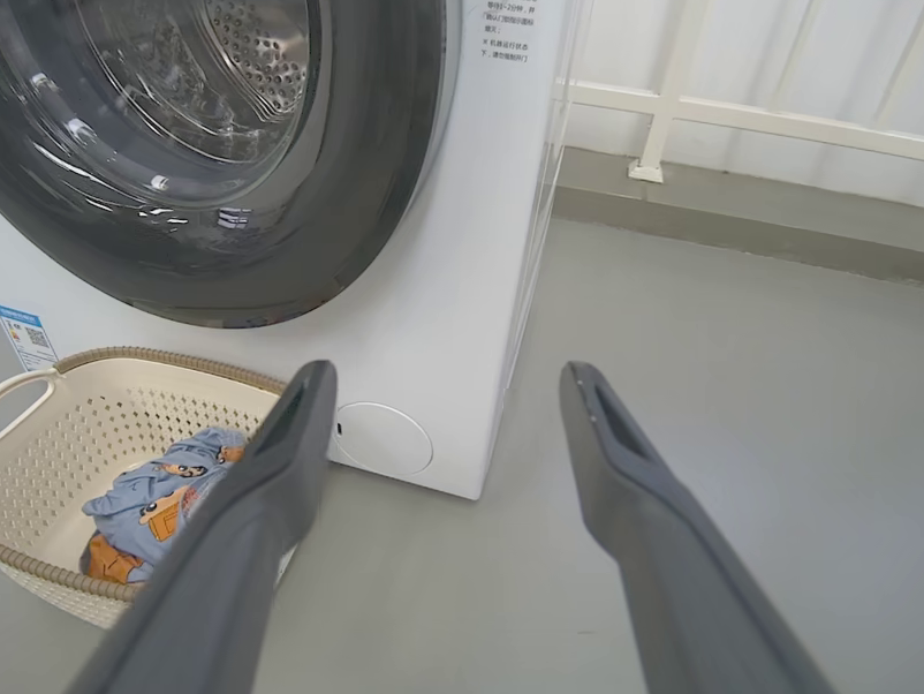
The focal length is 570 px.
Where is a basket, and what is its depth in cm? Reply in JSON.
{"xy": [130, 398], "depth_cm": 58.9}
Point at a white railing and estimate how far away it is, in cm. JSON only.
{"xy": [663, 104], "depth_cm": 106.5}
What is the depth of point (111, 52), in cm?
48.2
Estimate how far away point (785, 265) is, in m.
1.06
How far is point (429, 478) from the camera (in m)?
0.57
